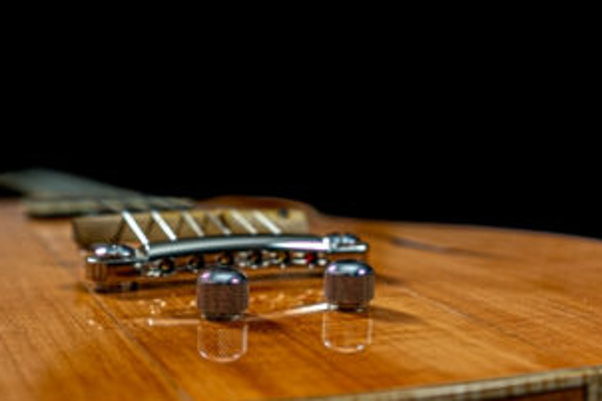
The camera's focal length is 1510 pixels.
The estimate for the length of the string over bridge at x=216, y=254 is 3.9 in.
